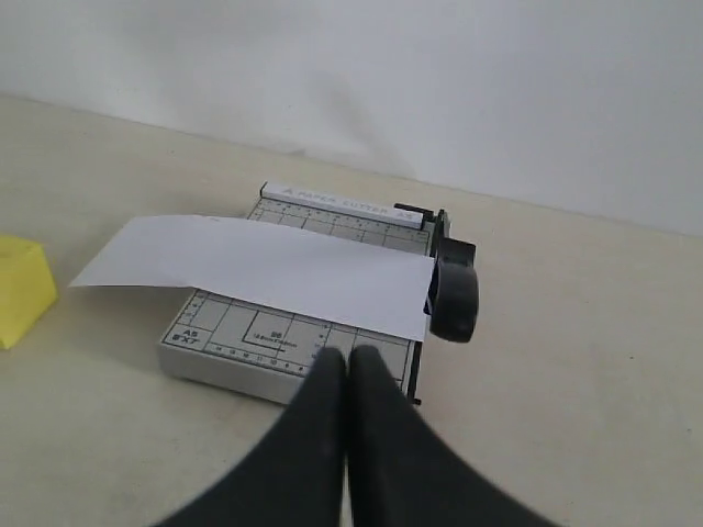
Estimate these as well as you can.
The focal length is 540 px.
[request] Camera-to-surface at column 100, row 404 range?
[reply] About 14.9in.
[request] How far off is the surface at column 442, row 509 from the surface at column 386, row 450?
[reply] About 0.6in, straight-line.
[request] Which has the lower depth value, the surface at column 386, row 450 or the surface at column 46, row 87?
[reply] The surface at column 386, row 450 is closer.
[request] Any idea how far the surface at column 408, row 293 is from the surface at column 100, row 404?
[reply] 9.4in or so.
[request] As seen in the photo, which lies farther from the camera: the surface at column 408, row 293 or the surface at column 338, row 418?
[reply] I'd go with the surface at column 408, row 293.
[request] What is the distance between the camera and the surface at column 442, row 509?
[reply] It's 2.4in away.
